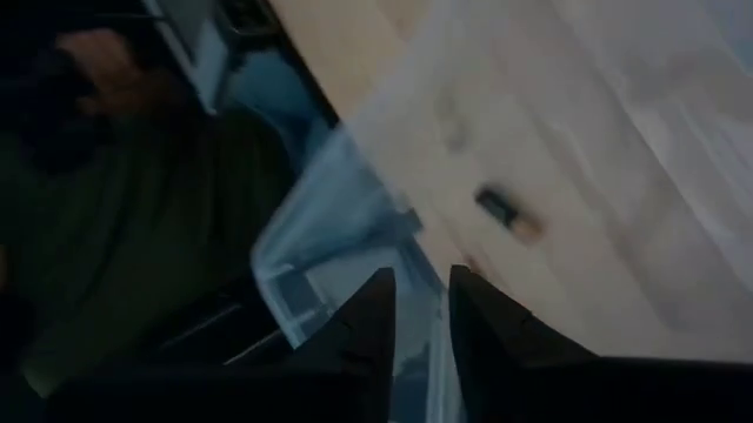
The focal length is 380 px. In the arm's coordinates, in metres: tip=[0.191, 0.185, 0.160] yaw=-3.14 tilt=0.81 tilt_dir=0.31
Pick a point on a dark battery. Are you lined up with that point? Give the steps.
Dark battery: at (507, 212)
Going straight down, the gripper lands at: (611, 132)
Offset right in the picture ≈ -0.045 m
Offset up in the picture ≈ -0.068 m
Picture right, in the arm's axes = (cos(yaw), sin(yaw)) = (cos(-3.14), sin(-3.14)) = (-1.000, -0.002)
Picture up, in the arm's axes = (-sin(yaw), cos(yaw)) = (0.002, -1.000)
Move = offset right · picture right + offset up · picture up = -0.045 · (-1.000, -0.002) + (-0.068) · (0.002, -1.000) = (0.045, 0.068) m
Target = tip + move = (0.191, 0.185) + (0.045, 0.068) = (0.236, 0.253) m
Distance to move = √(0.045² + 0.068²) = 0.082 m
Lined up (within 0.02 m)? 0.082 ≥ 0.02, so no
